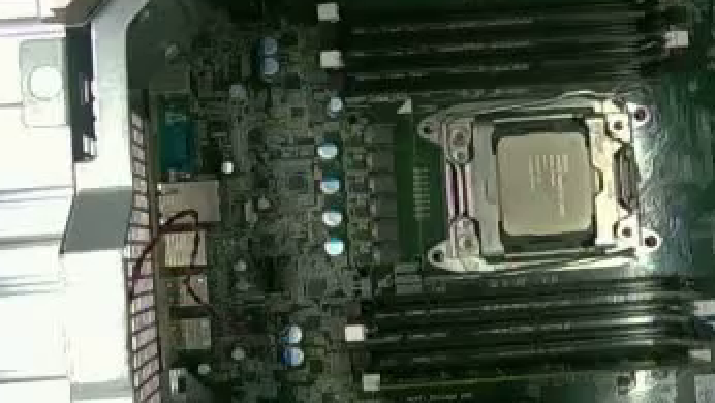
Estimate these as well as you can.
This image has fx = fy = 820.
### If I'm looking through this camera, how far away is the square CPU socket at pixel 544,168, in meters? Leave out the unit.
0.353

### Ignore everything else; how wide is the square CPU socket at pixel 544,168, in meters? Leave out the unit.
0.041

